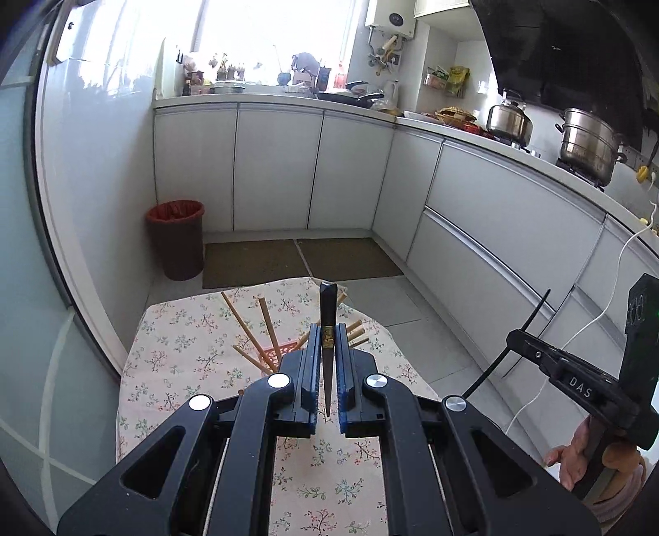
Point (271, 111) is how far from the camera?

Roughly 96.3 centimeters.

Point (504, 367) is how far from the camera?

Roughly 68.8 centimeters.

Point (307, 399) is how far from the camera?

Roughly 7.4 centimeters.

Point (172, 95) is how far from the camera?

Roughly 89.7 centimeters.

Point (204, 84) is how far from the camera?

Roughly 111.7 centimeters.

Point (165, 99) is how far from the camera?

Roughly 73.4 centimeters.

